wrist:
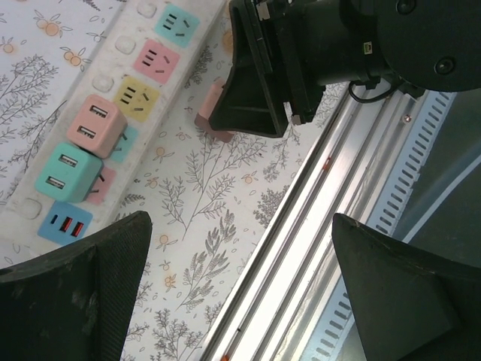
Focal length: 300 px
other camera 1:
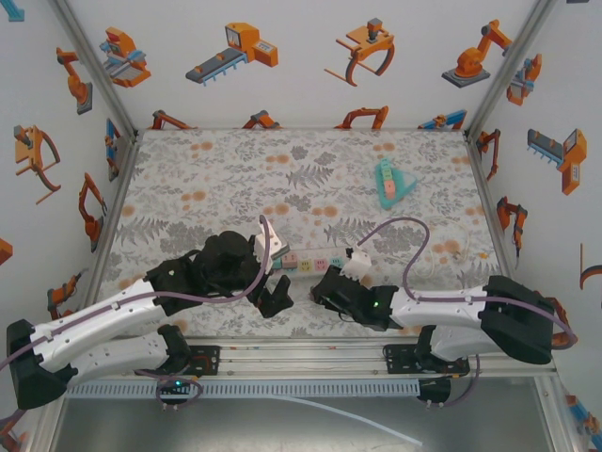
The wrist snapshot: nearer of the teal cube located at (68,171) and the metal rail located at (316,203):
teal cube
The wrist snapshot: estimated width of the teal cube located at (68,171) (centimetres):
4
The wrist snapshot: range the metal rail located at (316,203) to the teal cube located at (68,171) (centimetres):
25
